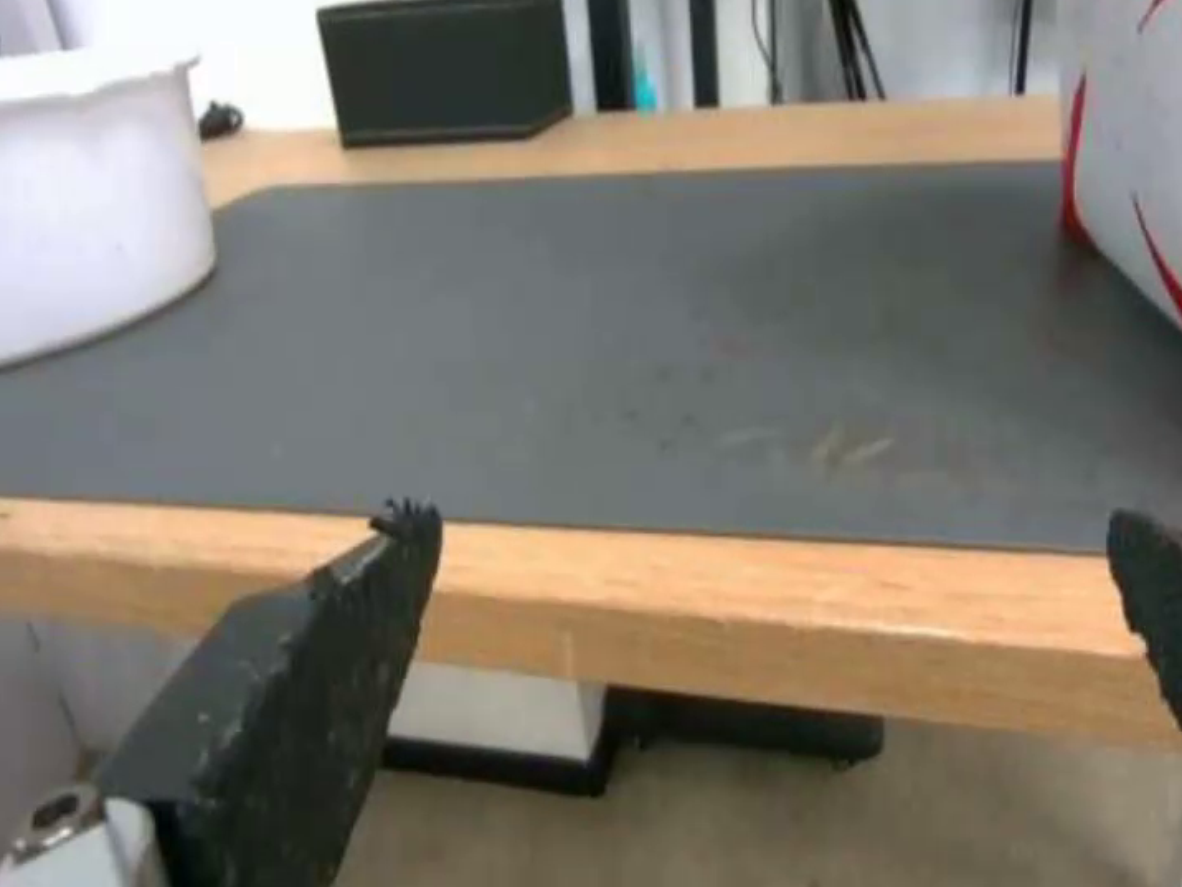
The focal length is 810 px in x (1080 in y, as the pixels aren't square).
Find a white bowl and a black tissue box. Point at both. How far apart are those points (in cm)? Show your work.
White bowl: pixel (63, 208), depth ≈ 37.4 cm
Black tissue box: pixel (426, 68), depth ≈ 74.7 cm
Offset across the image ≈ 21.3 cm
Depth offset = 74.7 - 37.4 = 37.3 cm
Total distance = sqrt(offset across the image^2 + depth offset^2) = sqrt(21.3^2 + 37.3^2) = 43.0 cm
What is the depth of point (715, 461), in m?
0.275
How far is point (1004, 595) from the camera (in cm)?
21.0
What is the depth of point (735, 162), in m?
0.628
